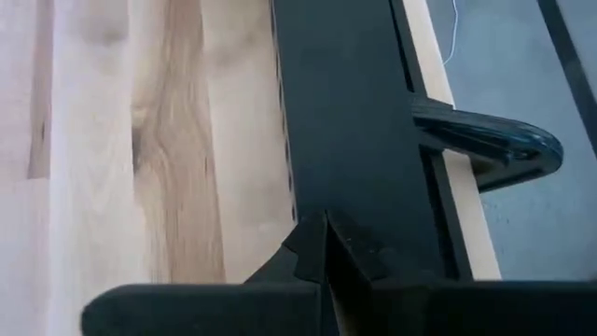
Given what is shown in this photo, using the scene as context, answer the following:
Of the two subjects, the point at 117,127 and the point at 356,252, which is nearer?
the point at 356,252

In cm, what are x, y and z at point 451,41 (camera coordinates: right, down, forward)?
(52.8, -44.0, 103.6)

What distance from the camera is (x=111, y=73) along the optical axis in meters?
0.174

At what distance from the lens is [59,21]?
0.180 meters

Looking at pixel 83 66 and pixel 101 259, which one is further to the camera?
pixel 83 66

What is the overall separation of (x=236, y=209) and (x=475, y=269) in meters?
0.123

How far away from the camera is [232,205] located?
0.159 metres

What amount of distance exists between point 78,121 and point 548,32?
142.0 cm

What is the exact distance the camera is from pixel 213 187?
161 mm

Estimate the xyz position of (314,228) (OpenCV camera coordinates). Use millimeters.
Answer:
(4, 16, 84)

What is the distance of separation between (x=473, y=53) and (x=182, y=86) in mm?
1132

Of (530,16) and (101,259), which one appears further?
(530,16)

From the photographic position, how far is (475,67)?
1.010 m

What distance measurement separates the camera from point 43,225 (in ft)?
0.505

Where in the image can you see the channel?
(346, 121)

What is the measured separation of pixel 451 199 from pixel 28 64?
0.246 m

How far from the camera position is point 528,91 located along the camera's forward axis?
99.6 centimetres

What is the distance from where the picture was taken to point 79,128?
166 mm
